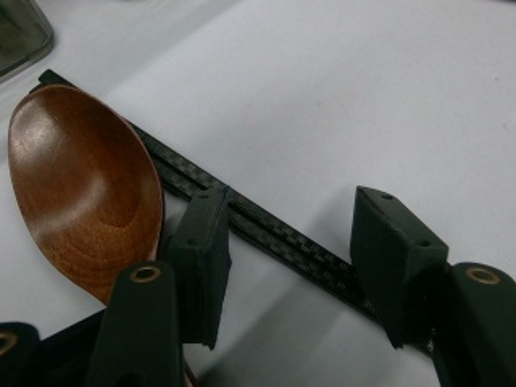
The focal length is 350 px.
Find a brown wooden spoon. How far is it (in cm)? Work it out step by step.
Pixel: (81, 186)
Opposite edges: (31, 234), (131, 131)
Size in the image = sqrt((131 - 31)**2 + (234 - 131)**2) = 144 px
Physical size ~ 4.1 cm
Distance from the camera = focal length * physical size / size in the image = 350 * 4.1 / 144 = 10.0 cm
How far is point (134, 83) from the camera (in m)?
0.14
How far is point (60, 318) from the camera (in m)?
0.10
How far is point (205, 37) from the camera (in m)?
0.14
